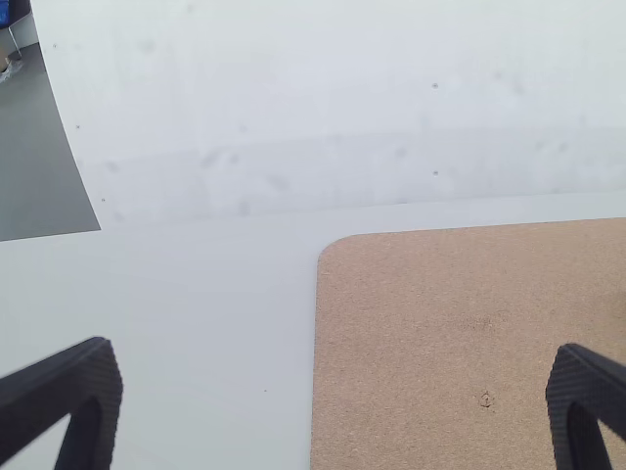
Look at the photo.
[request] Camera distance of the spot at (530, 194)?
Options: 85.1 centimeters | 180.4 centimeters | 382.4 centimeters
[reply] 85.1 centimeters
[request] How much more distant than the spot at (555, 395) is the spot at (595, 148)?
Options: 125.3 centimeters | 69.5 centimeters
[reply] 69.5 centimeters
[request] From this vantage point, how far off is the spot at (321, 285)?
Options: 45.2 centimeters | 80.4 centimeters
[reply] 45.2 centimeters
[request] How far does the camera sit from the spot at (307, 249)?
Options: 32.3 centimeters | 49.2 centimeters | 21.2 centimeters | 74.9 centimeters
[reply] 49.2 centimeters
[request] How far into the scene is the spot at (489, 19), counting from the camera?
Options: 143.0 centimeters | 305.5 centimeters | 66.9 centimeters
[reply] 66.9 centimeters
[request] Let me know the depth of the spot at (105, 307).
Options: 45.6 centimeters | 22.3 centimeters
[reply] 45.6 centimeters
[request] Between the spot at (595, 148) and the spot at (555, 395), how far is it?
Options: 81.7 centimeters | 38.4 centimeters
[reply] 81.7 centimeters
